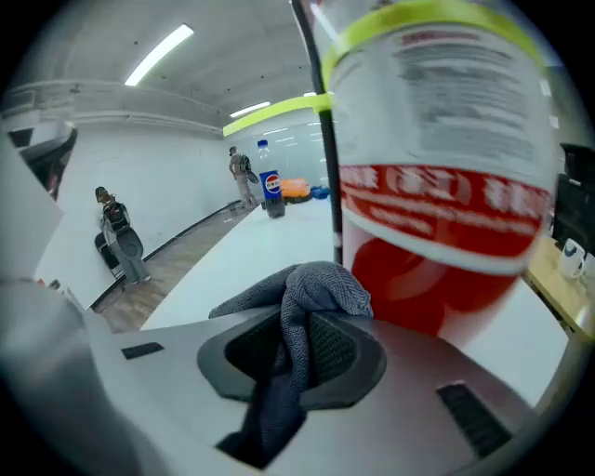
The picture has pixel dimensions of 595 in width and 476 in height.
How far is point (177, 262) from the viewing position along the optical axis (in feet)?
6.316

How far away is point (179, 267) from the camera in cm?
179.2

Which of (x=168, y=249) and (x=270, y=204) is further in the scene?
(x=168, y=249)

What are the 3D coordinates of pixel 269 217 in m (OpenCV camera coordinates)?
(-0.090, -0.064, 0.470)

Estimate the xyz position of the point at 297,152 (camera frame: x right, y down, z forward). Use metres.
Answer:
(0.053, -2.889, 4.476)

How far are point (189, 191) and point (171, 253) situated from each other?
1.924 meters

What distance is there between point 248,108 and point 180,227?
3.721 meters

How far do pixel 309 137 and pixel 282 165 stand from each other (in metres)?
1.375

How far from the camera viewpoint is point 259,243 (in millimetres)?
311

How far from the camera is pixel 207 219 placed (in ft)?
12.987

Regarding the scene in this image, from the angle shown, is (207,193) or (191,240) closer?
(191,240)

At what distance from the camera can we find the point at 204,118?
9.782ft

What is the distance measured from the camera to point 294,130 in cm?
416.7

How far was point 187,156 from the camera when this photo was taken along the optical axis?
306.4 centimetres

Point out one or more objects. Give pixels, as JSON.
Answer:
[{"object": "grey cloth", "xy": [316, 288]}, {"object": "extinguisher", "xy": [438, 185]}]

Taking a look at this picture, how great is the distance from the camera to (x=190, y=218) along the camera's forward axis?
333.9cm

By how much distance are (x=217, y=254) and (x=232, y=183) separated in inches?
224.69

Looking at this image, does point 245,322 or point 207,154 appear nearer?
point 245,322
